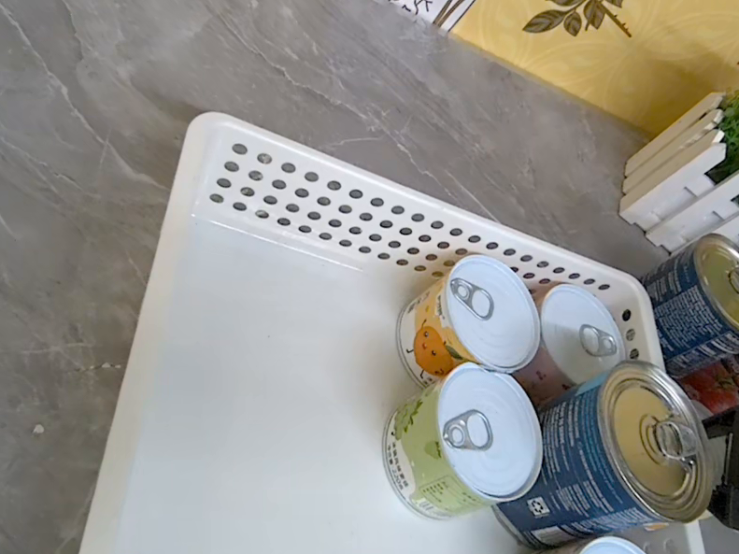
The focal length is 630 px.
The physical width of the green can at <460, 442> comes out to 4 inches.
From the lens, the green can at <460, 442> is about 14 inches away.
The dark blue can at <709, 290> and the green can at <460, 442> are 9 inches apart.
